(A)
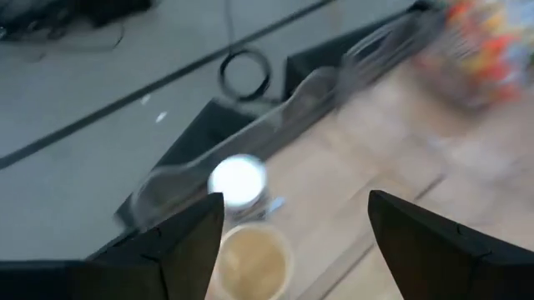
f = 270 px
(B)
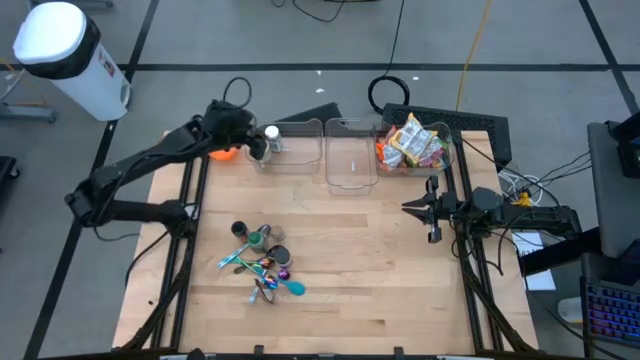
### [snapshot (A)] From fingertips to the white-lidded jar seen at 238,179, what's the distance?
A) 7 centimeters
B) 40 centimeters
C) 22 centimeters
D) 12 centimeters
D)

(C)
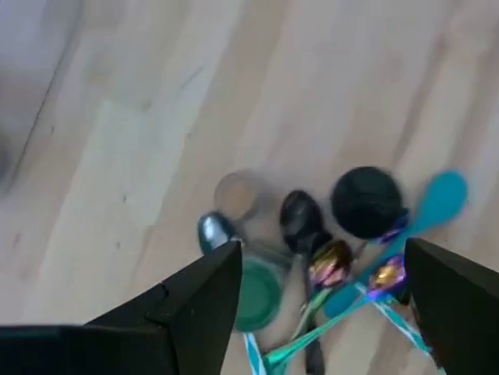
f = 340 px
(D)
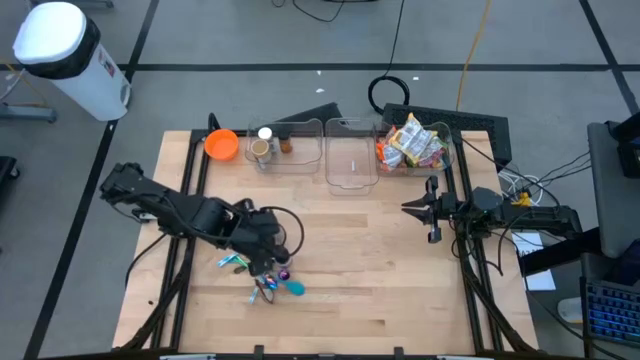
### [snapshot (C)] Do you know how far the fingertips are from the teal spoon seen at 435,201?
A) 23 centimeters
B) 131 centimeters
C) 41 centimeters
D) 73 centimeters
A)

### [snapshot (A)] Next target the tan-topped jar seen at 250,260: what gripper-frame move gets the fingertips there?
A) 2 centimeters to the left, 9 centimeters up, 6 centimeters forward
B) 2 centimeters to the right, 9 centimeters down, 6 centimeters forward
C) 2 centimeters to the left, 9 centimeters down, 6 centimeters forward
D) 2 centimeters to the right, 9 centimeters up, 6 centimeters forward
C)

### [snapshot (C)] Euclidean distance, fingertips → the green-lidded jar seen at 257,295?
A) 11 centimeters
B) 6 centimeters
A)

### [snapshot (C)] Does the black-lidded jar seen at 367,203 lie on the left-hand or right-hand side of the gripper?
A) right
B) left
A)

